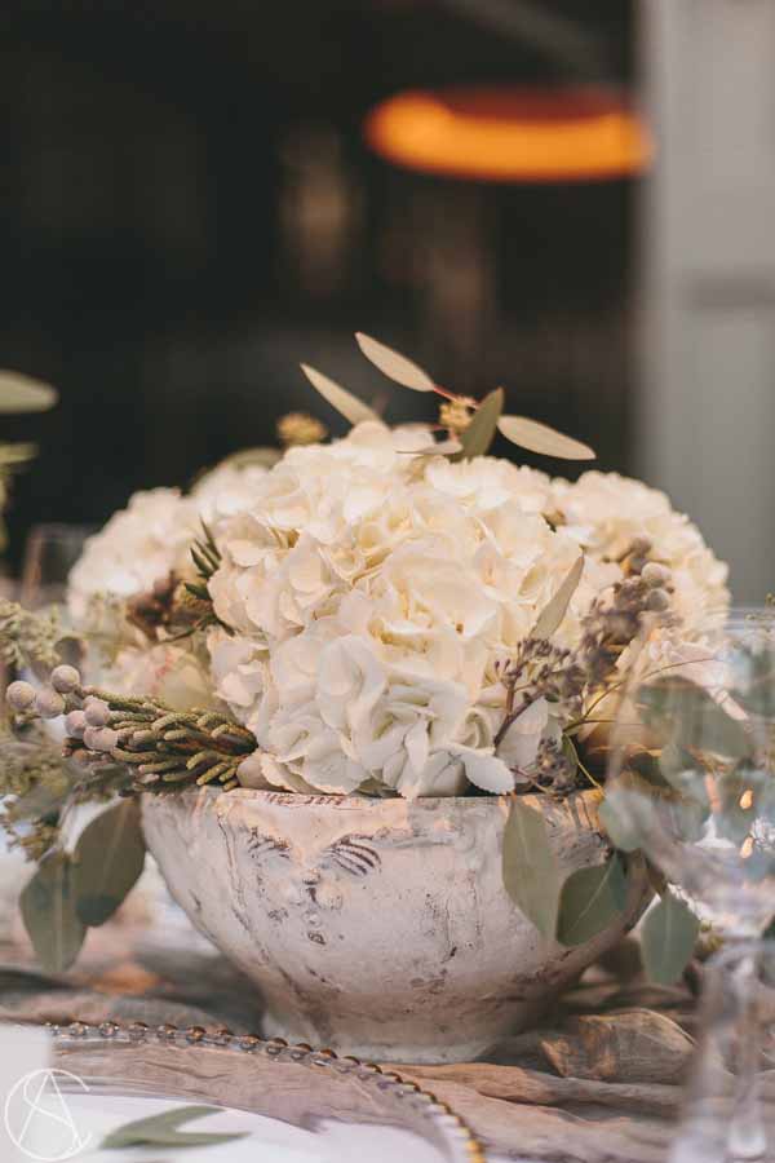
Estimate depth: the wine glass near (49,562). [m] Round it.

1.31 m

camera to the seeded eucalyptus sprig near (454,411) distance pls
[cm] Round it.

104 cm

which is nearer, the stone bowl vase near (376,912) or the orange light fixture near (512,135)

The stone bowl vase

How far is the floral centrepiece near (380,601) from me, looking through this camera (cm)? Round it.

92 cm

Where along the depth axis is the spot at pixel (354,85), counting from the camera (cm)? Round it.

409 cm

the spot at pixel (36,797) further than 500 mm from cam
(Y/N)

Y

